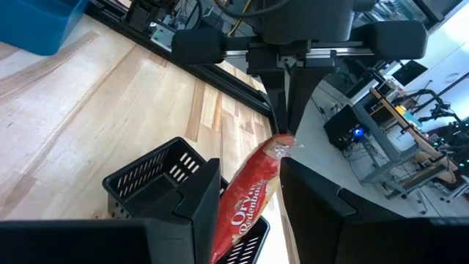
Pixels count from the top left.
Q1. If only the right half of the picture were blacked out, would the basket at (154,174) be mostly blacked out too?
A1. no

Q2. Suppose the planner flips the frame vertically. Which side, left or right, holds the basket at (154,174)?
A2. left

